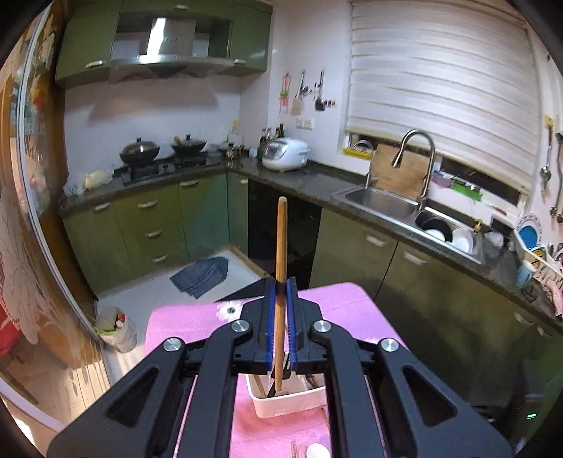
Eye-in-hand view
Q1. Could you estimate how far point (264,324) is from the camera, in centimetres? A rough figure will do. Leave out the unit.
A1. 8

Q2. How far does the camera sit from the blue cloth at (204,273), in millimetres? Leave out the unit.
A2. 1659

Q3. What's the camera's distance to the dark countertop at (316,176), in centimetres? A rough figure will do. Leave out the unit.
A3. 138

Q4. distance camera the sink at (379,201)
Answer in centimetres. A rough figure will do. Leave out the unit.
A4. 106

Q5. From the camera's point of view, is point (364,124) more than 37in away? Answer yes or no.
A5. yes

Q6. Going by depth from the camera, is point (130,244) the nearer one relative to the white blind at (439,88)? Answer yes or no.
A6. no

